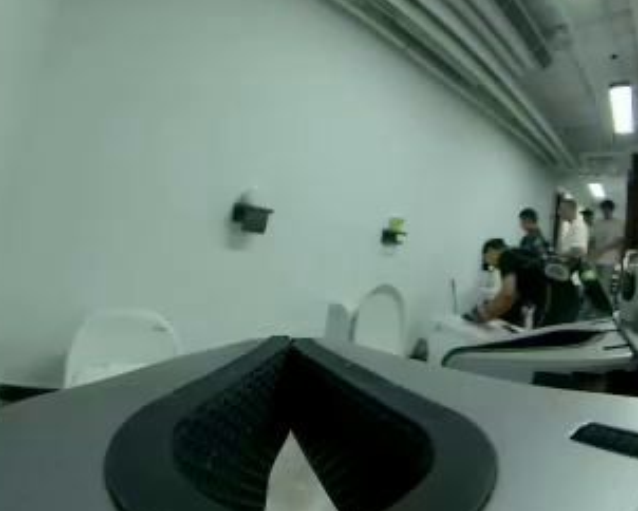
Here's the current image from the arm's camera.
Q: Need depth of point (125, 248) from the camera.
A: 4.2 ft
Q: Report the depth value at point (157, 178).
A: 4.3 ft
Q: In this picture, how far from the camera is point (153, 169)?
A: 4.2 ft
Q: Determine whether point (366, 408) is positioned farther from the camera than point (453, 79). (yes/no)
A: no
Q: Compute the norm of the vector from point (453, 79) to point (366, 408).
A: 10.5 ft
